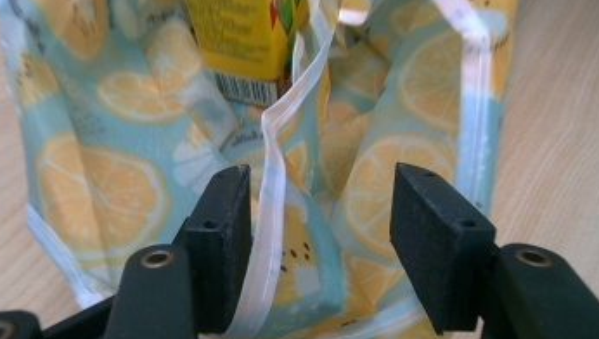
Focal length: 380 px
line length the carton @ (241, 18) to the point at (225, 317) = 13 cm
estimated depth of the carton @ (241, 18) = 16 cm
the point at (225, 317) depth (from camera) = 7 cm
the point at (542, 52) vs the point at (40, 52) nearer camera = the point at (40, 52)
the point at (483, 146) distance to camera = 13 cm
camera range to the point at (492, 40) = 15 cm
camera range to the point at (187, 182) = 14 cm
